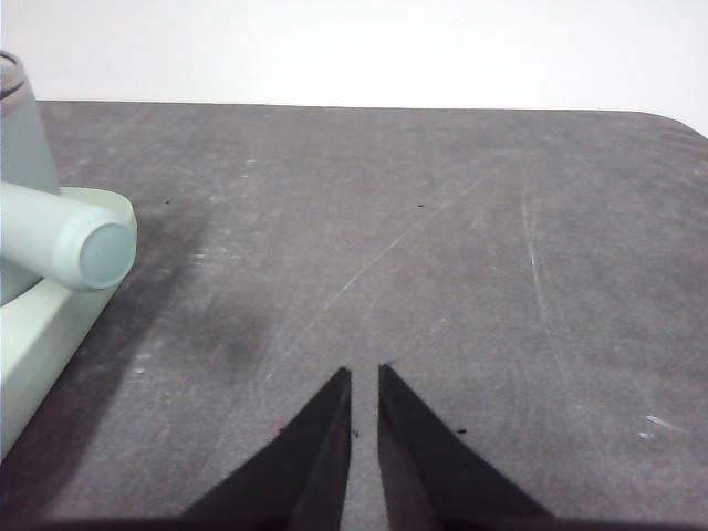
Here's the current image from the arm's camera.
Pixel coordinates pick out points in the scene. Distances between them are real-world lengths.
[request] need distance the point at (x=235, y=412) to the point at (x=50, y=20)
No need to be exact. Say it as you would aloud.
[reply] Twenty-five inches.
[request] please estimate depth for the point at (x=543, y=81)
No need to be exact. Say it as you would aloud.
[reply] Twenty-six inches.
[request] Estimate how far from the lens the point at (x=235, y=152) is. No need to be exact. Say it as you would aloud.
[reply] Twenty-one inches.
[request] Could you estimate how far the point at (x=52, y=185) is from the camera? No need to be exact. Say it as you would aloud.
[reply] Ten inches.
[request] The point at (x=235, y=412) and the point at (x=340, y=152): which of them is farther from the lens?
[reply] The point at (x=340, y=152).
[request] Along the viewing direction, how far away is the point at (x=506, y=372)? No need to be exact. Say it as you would aloud.
[reply] Eleven inches.
[request] Depth to the point at (x=50, y=20), please. No need to be exact. Say it as you would aloud.
[reply] Twenty-five inches.
[request] I'd like to know the distance between the point at (x=340, y=152) and the point at (x=52, y=185). No need to be exact. Say it as you would aloud.
[reply] Thirteen inches.
